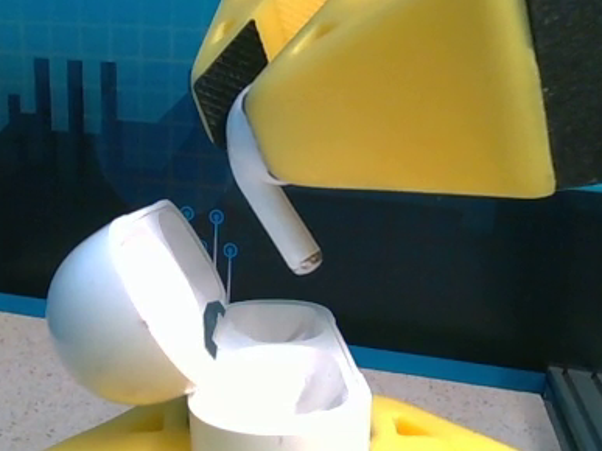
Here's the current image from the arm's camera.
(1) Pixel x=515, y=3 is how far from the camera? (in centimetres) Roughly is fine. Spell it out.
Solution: Seven centimetres.
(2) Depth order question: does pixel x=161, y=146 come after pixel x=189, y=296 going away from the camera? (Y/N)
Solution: Y.
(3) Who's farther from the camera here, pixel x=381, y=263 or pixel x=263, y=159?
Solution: Pixel x=381, y=263.
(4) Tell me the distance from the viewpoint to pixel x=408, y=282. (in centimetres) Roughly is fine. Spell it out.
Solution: Sixty-eight centimetres.
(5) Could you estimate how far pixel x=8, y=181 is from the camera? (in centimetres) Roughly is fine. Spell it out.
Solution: Seventy-four centimetres.
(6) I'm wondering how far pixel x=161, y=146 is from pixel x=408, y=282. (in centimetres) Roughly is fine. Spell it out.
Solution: Thirty-two centimetres.
